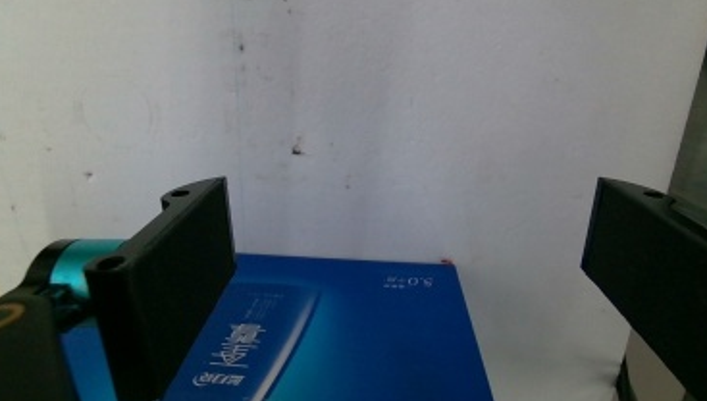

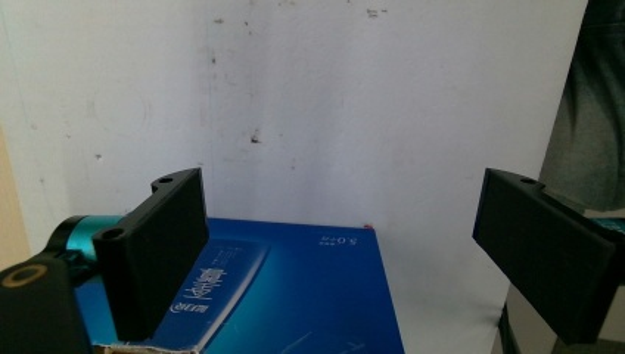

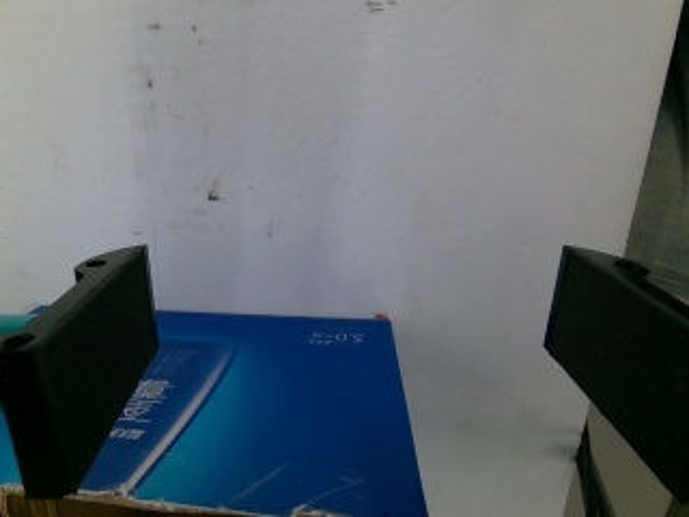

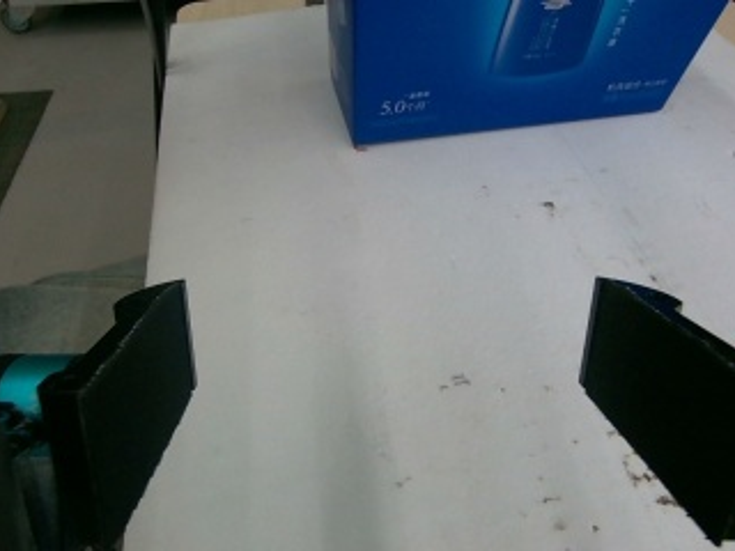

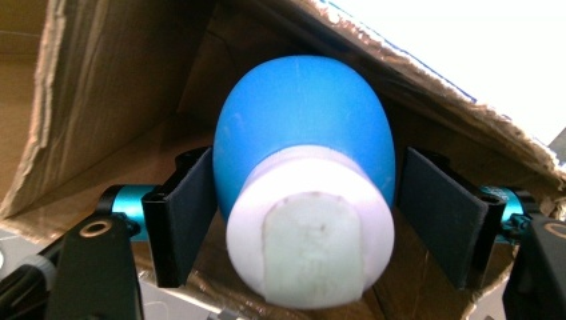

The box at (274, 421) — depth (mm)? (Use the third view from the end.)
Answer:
Approximately 210 mm
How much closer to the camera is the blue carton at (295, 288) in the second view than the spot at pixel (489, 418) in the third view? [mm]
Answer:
125 mm
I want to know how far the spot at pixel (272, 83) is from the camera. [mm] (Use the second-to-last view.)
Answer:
Approximately 419 mm
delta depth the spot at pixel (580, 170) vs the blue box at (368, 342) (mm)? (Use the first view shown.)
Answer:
Approximately 56 mm
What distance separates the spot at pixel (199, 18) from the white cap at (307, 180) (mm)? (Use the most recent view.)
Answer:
Approximately 187 mm
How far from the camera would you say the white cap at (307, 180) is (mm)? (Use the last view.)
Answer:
Approximately 43 mm
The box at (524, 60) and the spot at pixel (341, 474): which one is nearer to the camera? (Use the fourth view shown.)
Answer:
The spot at pixel (341, 474)
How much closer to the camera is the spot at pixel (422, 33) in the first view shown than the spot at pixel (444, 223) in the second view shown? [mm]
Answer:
48 mm
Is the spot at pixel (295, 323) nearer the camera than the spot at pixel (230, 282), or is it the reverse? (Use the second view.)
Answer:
The spot at pixel (295, 323)
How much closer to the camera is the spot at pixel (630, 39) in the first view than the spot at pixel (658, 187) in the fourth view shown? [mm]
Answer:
102 mm
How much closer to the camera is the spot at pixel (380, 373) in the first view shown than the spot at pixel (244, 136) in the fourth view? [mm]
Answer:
171 mm
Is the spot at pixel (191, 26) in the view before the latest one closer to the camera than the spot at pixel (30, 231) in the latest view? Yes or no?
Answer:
No
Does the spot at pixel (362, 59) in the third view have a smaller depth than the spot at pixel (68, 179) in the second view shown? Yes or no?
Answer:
Yes
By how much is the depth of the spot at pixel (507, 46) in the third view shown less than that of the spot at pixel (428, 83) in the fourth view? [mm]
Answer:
69 mm
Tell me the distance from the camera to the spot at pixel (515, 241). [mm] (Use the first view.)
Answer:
Approximately 304 mm
